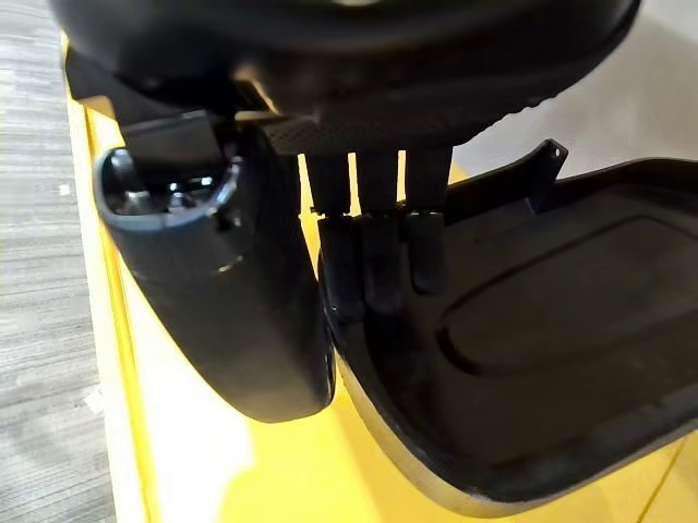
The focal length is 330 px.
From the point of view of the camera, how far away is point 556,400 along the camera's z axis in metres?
0.117

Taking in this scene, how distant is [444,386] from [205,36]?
0.387 ft

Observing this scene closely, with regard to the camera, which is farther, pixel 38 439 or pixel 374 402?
pixel 38 439

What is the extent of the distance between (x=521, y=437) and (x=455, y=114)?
106mm

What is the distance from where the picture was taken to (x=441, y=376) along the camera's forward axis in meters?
0.121

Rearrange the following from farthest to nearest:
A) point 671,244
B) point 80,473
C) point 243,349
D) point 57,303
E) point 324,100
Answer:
point 57,303 > point 80,473 > point 671,244 > point 243,349 > point 324,100

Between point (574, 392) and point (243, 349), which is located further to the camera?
point (574, 392)

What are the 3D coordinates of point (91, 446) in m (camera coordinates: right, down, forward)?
(-0.476, 0.324, 0.603)

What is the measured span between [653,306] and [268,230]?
6.84 inches

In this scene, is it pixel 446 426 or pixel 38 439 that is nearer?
pixel 446 426

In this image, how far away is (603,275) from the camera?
0.161m

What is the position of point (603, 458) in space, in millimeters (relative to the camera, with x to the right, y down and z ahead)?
(71, 52, 91)

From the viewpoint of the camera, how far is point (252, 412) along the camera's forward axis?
0.315ft

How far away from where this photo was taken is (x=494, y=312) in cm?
14.5

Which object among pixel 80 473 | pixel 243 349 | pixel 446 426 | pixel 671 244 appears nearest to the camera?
pixel 243 349

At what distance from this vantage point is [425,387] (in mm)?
122

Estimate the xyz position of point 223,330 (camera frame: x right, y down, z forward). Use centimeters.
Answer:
(-2.7, 1.3, 7.2)

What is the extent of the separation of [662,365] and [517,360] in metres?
0.054

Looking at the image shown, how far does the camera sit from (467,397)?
0.117 meters

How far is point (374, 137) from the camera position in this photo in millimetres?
69

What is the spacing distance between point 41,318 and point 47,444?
305 millimetres

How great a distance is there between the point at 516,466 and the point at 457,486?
2.1cm

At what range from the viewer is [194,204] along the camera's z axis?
5.9 cm
